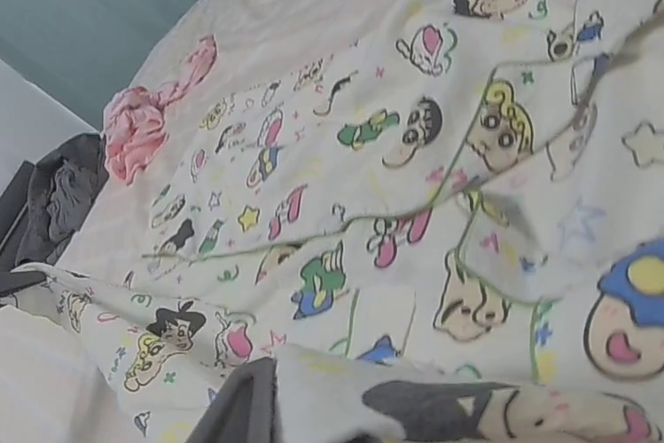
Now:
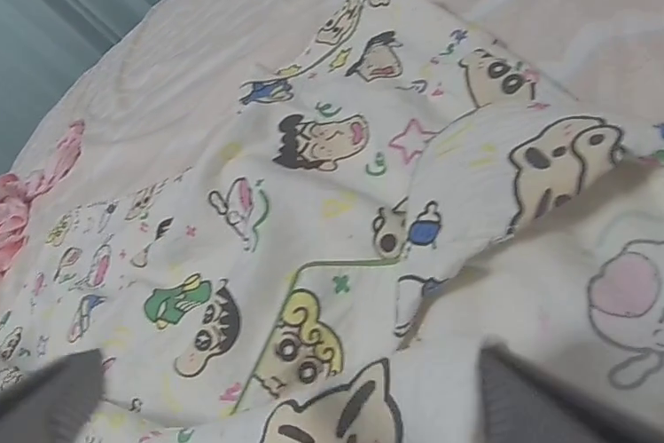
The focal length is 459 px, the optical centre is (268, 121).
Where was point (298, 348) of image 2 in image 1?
[499, 121]
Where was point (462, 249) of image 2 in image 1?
[622, 29]
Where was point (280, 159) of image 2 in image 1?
[457, 12]
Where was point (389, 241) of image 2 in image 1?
[561, 47]
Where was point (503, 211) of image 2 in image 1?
[649, 0]
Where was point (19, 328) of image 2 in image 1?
[183, 195]
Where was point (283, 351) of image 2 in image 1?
[488, 123]
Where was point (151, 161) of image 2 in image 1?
[307, 48]
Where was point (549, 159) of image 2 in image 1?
out of view
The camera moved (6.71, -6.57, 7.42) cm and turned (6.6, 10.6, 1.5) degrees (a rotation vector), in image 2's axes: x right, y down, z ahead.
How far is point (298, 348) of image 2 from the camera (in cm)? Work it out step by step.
Same point in image 1: (499, 121)
Lens distortion: too large to triangulate
Depth ≈ 17.2 cm
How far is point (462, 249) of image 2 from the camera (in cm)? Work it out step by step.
Same point in image 1: (622, 29)
Lens distortion: too large to triangulate
Depth ≈ 14.1 cm
